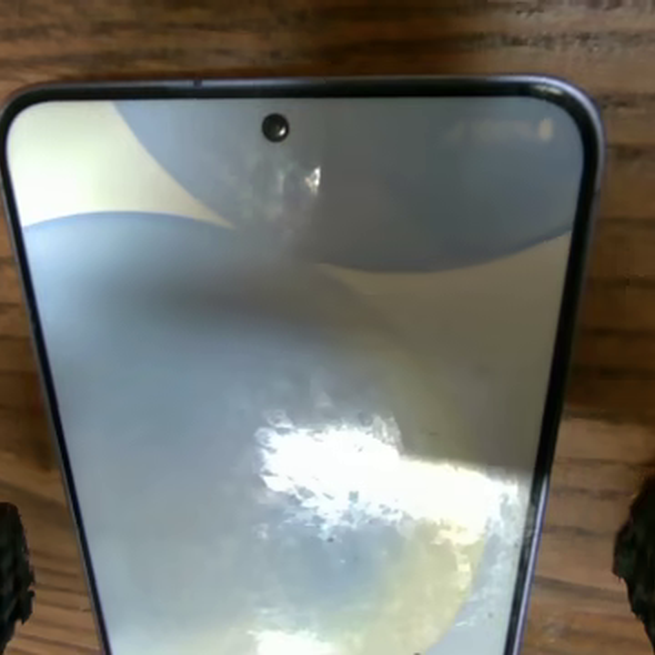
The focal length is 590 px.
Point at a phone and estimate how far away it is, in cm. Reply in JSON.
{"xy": [302, 239], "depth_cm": 7.6}
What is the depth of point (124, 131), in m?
0.075
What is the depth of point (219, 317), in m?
0.082
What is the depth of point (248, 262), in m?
0.078
